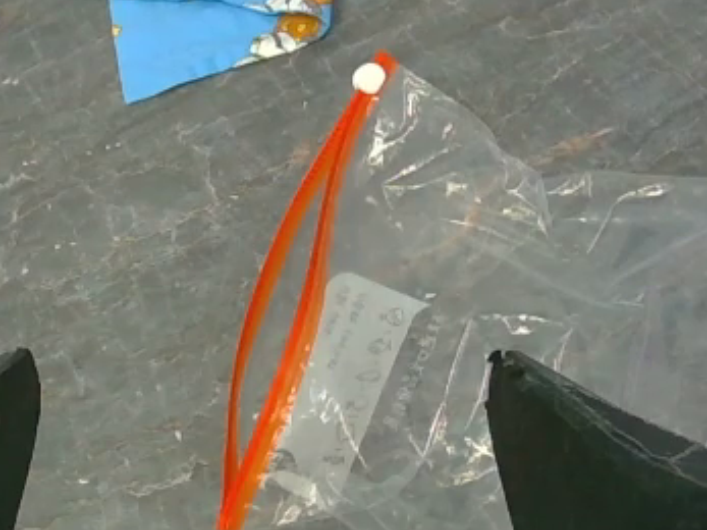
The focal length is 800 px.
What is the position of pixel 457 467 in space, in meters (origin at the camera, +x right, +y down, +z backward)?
(0.052, 0.104, -0.412)

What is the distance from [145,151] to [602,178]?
0.932 feet

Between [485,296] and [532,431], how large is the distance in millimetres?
324

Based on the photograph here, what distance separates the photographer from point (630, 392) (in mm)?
420

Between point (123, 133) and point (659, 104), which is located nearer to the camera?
point (659, 104)

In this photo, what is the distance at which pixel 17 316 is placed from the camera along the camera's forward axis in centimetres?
47.7

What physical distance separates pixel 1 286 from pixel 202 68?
0.198 meters

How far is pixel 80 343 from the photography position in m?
0.465

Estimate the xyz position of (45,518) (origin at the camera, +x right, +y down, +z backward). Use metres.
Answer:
(-0.170, 0.141, -0.422)

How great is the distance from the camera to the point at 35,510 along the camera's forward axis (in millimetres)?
425

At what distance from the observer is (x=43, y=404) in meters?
0.451

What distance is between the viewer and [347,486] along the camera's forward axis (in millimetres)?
414

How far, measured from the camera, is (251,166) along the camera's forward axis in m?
0.504

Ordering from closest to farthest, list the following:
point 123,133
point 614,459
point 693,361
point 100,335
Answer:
1. point 614,459
2. point 693,361
3. point 100,335
4. point 123,133

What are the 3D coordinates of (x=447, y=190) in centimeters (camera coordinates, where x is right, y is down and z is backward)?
(5.4, -4.4, -48.1)

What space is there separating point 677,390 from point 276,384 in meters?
0.206

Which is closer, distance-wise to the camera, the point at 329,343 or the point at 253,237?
the point at 329,343

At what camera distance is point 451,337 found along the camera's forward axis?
1.451ft

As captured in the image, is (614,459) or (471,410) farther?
(471,410)

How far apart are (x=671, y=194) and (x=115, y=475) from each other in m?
0.347

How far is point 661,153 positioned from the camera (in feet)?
1.559

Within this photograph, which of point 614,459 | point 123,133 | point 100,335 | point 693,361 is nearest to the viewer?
point 614,459

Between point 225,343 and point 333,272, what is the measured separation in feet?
0.247
